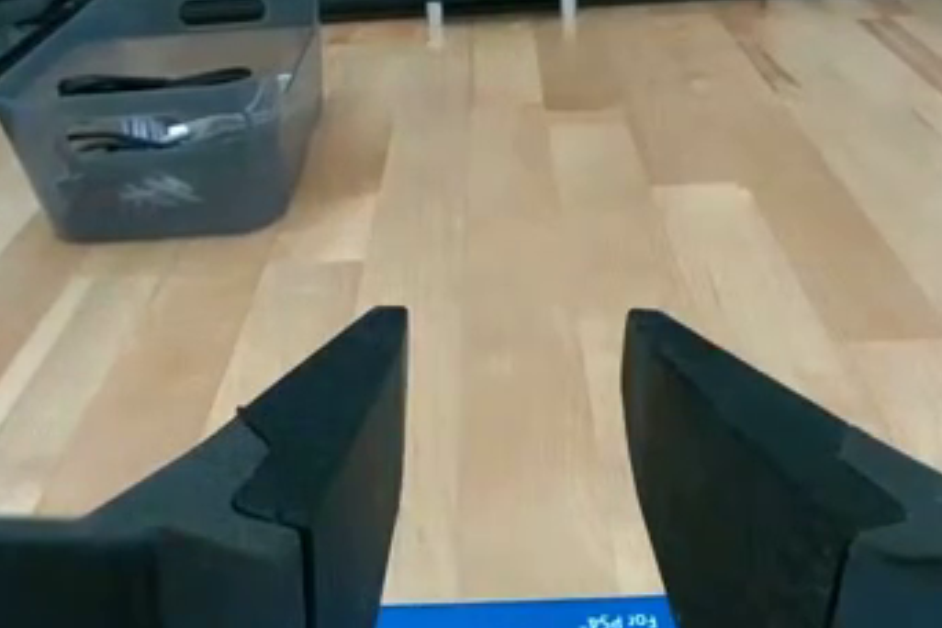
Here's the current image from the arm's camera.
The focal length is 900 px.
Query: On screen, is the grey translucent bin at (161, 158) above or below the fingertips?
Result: above
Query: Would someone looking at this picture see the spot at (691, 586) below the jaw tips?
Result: yes
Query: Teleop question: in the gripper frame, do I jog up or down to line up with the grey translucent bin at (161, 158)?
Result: down
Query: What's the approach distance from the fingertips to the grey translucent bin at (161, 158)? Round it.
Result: about 33 cm
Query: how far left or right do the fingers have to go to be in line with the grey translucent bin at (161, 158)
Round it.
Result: left 15 cm
